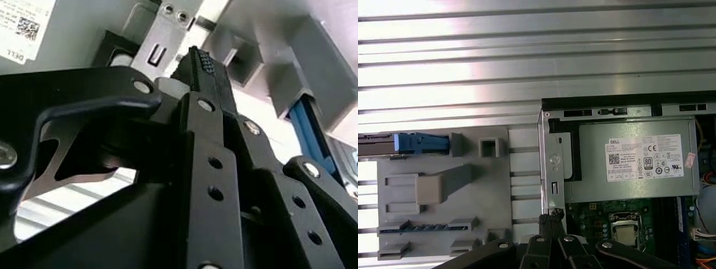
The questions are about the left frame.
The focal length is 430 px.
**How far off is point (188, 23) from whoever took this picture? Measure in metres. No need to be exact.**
0.19 m

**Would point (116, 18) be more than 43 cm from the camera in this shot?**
nope

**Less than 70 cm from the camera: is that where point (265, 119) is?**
yep

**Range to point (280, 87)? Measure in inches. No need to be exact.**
15 in

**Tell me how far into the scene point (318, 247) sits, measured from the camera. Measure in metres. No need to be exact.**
0.08 m

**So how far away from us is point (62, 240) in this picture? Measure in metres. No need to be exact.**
0.07 m

